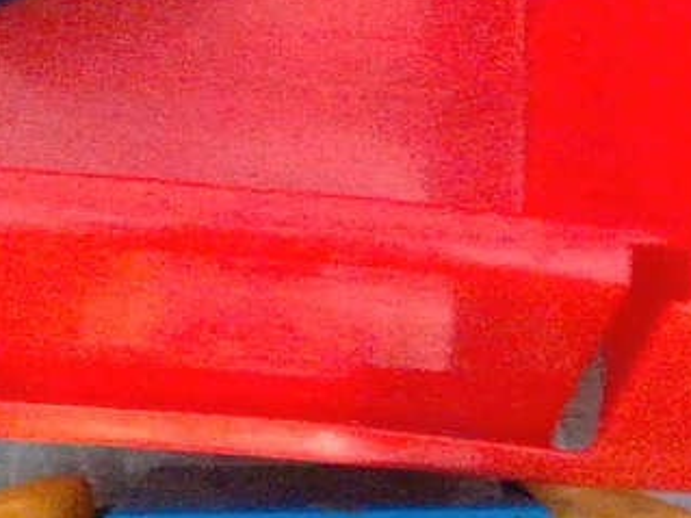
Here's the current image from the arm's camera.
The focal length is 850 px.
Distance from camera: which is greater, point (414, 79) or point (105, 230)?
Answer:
point (414, 79)
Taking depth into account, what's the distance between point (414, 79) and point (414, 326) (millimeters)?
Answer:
51 mm
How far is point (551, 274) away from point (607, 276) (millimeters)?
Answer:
4 mm
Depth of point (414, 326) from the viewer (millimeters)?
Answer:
66 mm
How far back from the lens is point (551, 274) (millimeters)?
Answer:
63 mm
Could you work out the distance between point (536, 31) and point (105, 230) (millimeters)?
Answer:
68 mm
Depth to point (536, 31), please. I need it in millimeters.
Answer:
107 mm
